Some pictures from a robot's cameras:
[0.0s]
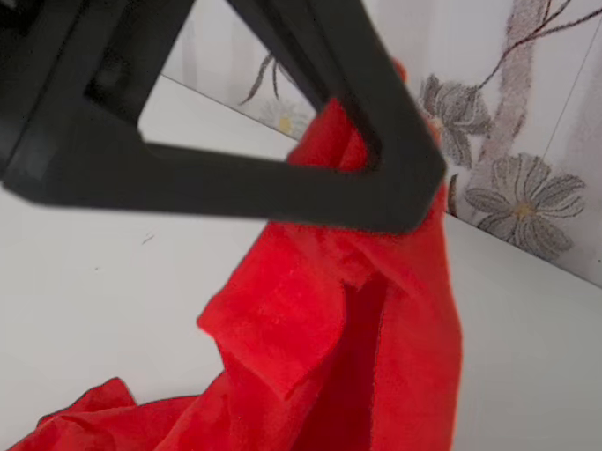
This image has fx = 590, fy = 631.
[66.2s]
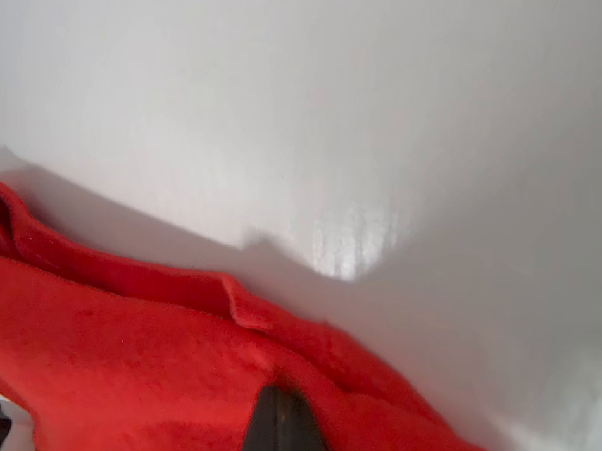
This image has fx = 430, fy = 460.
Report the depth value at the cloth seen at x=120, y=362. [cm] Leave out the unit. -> 11.9
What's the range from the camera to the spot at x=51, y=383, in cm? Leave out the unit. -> 13.0
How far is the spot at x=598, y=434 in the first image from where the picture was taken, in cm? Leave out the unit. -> 52.1
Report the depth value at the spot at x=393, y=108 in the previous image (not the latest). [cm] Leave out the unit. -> 11.7
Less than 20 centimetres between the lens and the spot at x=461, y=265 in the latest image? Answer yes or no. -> Yes.
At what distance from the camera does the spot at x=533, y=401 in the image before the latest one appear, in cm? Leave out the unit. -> 53.5
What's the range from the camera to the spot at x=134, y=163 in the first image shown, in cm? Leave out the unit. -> 9.3
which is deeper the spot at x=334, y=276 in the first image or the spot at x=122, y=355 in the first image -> spot at x=122, y=355 in the first image
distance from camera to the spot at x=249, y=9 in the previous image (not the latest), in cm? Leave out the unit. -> 11.9
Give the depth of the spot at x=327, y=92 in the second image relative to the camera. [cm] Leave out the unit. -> 7.4
